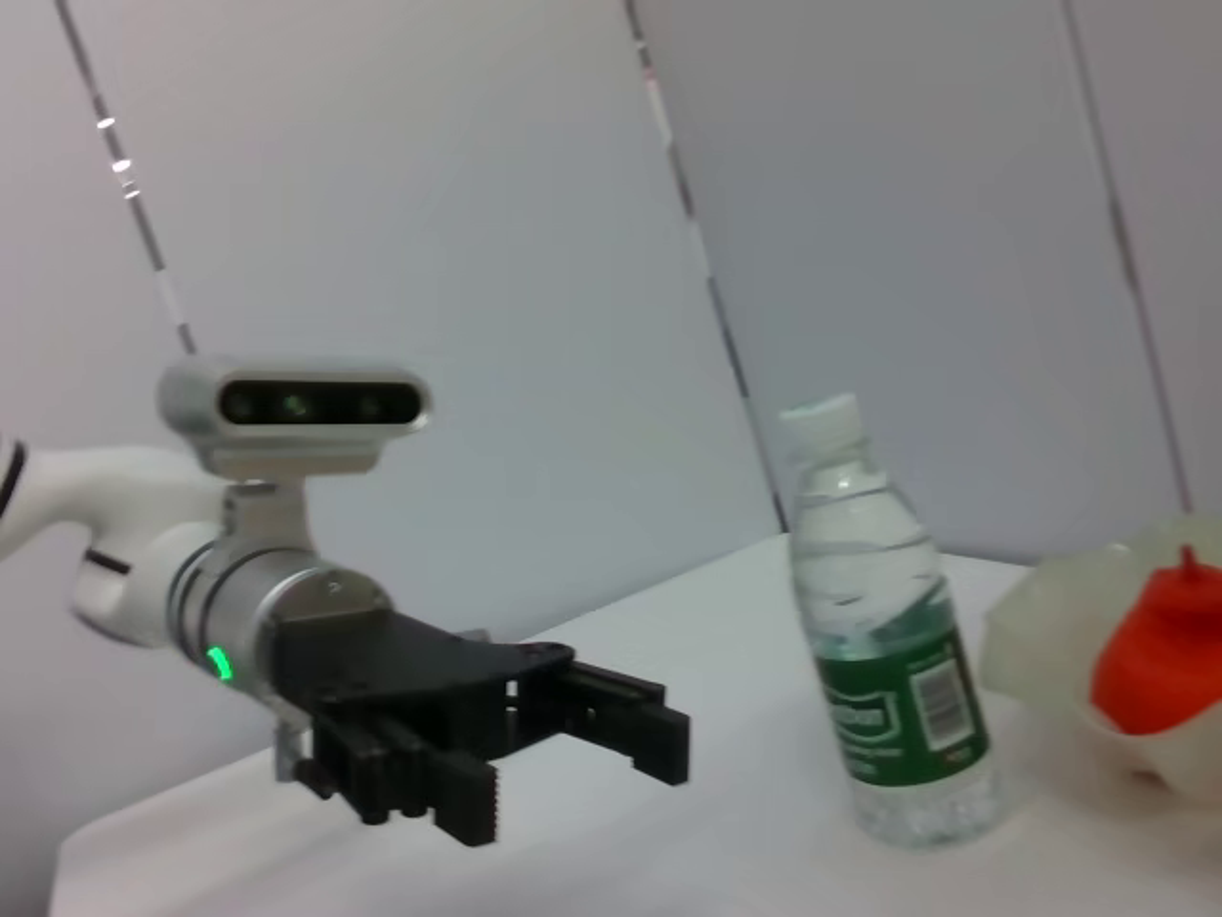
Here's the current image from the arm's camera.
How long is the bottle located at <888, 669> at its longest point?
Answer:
17.8 cm
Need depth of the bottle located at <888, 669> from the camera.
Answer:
43.9 cm
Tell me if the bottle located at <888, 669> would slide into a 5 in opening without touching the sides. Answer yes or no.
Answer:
Yes
